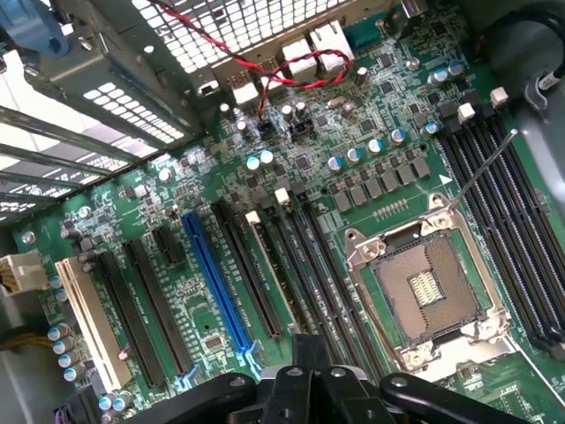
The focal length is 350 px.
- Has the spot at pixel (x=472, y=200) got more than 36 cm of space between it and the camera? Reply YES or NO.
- NO.
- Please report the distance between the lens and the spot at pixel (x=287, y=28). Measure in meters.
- It's roughly 0.182 m from the lens.
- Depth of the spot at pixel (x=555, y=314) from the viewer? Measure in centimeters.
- The camera is 20.8 cm from the spot at pixel (x=555, y=314).
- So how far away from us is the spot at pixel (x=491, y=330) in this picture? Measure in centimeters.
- 20.4 cm, roughly.
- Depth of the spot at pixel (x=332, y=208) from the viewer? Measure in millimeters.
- Roughly 217 mm.
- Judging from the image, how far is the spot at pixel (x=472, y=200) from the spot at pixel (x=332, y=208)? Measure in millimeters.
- About 83 mm apart.
